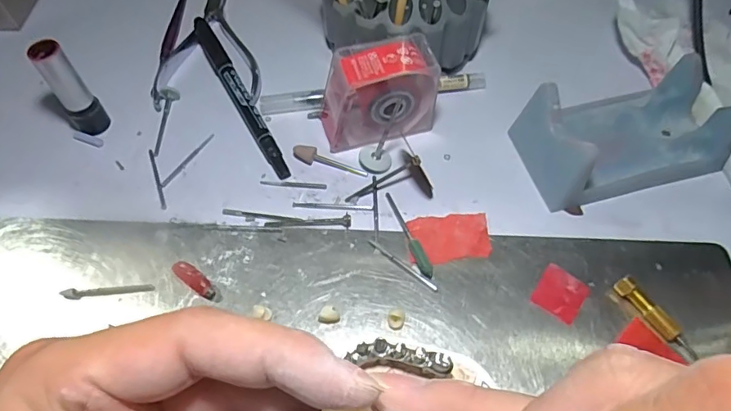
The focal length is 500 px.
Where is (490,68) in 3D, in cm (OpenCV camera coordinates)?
(8.3, -9.2, 33.2)

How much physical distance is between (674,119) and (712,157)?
0.111ft

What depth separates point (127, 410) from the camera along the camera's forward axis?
0.416 ft

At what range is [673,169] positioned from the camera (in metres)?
0.279

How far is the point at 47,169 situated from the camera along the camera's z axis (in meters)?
0.295

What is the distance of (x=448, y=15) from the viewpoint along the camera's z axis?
0.284 m

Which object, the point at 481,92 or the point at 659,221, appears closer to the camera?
the point at 659,221

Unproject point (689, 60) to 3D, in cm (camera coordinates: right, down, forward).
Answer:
(18.1, -8.1, 27.7)

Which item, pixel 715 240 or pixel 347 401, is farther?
pixel 715 240

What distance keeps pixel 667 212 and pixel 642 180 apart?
0.85 inches

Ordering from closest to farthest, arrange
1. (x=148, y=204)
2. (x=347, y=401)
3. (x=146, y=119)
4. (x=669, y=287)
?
(x=347, y=401) < (x=669, y=287) < (x=148, y=204) < (x=146, y=119)

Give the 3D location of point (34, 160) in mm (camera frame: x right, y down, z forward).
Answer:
(-199, -27, 299)

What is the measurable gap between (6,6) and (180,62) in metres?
0.135

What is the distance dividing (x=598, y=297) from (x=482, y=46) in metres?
0.187

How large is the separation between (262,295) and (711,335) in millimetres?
216

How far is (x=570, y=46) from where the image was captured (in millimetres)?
346

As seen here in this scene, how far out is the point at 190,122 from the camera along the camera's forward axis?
30.8cm

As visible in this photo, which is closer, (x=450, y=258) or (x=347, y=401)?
(x=347, y=401)

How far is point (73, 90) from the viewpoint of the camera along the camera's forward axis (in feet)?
0.916

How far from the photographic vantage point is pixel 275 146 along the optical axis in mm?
291

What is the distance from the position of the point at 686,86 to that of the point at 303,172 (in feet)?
0.735

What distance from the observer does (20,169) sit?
0.296m

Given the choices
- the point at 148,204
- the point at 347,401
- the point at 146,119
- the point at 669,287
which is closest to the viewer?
the point at 347,401
